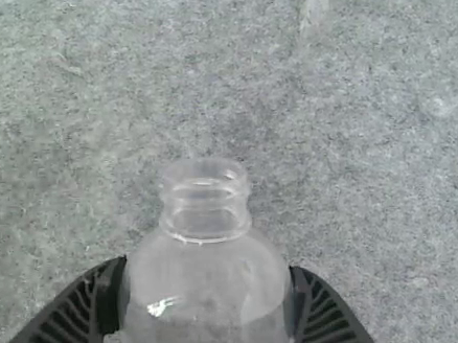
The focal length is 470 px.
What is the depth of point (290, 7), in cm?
33.2
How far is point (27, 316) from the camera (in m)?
0.251
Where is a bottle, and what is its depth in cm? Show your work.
Position in the image: (206, 313)
Endpoints: (119, 304), (292, 304)
Size in the image = 292 - 119 = 173 px
True size ≈ 4.5 cm
Distance from the camera = focal length × true size / size in the image = 470 × 4.5 / 173 = 12.2 cm
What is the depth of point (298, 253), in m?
0.264
